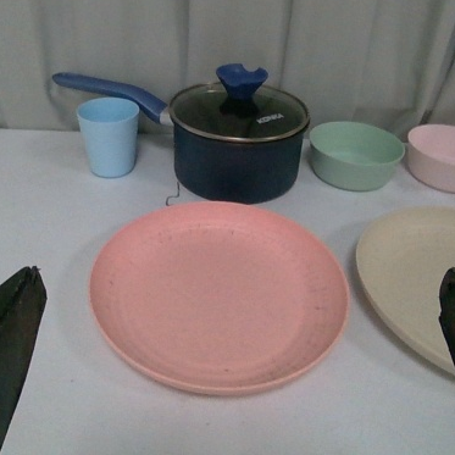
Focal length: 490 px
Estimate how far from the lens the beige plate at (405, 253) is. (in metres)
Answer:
About 0.497 metres.
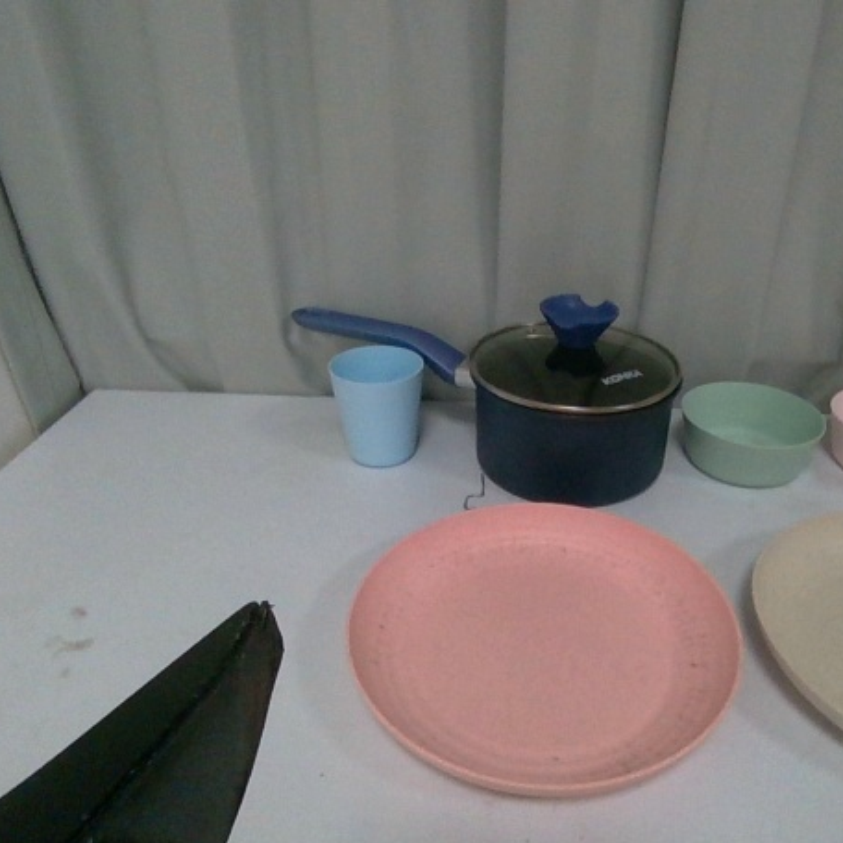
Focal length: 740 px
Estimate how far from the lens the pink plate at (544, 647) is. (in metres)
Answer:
About 0.446 metres.
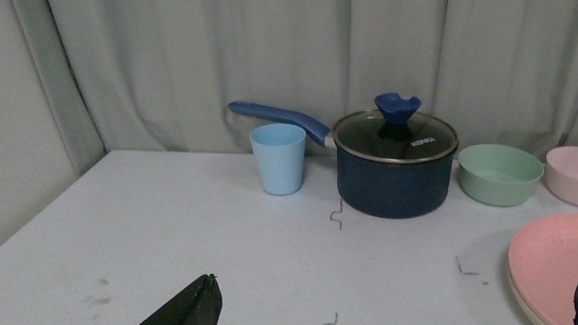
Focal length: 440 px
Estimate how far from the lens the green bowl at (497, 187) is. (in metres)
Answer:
About 0.583 metres.
